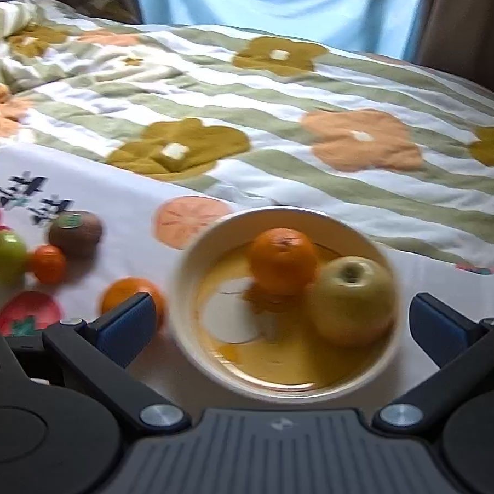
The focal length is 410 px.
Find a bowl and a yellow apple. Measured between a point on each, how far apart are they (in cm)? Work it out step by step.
Bowl: pixel (355, 366), depth ≈ 30.2 cm
Yellow apple: pixel (351, 299), depth ≈ 29.3 cm
Offset in the image plane ≈ 5.9 cm
Depth offset = 30.2 - 29.3 = 0.9 cm
Distance = sqrt(offset in the image plane^2 + depth offset^2) = sqrt(5.9^2 + 0.9^2) = 6.0 cm
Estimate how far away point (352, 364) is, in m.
0.305
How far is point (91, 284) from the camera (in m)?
0.351
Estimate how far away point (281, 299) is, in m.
0.352
